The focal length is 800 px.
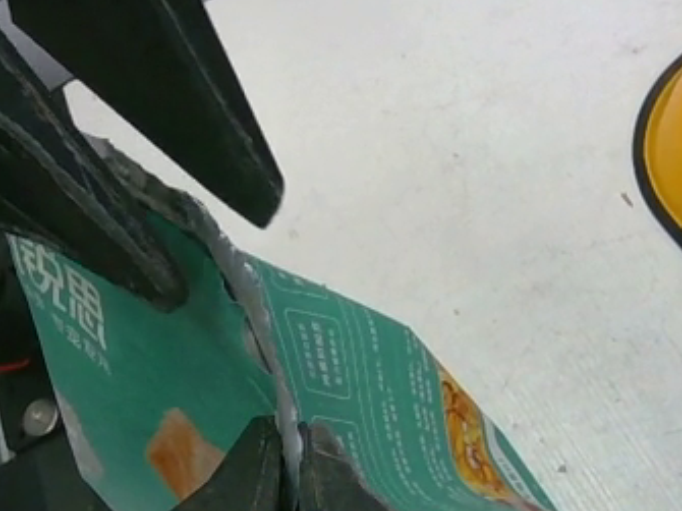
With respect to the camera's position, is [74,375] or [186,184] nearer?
[74,375]

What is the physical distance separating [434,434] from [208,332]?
6.58 inches

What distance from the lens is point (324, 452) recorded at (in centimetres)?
12.2

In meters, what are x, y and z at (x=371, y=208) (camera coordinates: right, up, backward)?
(0.022, 0.033, -0.591)

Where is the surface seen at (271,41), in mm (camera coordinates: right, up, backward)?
(-60, 183, -710)

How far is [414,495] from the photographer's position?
0.28 metres

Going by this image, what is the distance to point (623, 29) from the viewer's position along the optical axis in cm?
60.4

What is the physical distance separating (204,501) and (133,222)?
0.06 m

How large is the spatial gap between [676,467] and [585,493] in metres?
0.05

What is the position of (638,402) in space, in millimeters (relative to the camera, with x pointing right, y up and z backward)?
(173, -85, -466)

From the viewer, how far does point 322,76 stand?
672mm

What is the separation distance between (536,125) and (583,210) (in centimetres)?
7.9

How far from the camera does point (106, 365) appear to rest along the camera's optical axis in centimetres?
21.7

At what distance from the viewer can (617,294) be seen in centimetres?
50.4

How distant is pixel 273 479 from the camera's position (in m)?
0.11

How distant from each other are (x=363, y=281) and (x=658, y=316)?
7.54 inches

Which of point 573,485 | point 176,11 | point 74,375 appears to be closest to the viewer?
point 176,11

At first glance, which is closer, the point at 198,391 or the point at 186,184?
the point at 198,391

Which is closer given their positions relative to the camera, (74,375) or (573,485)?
(74,375)

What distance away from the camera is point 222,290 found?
0.15m

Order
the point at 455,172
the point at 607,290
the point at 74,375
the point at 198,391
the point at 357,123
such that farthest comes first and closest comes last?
1. the point at 357,123
2. the point at 455,172
3. the point at 607,290
4. the point at 74,375
5. the point at 198,391

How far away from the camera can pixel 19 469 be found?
0.56 meters

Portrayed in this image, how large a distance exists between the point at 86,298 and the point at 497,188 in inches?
15.81
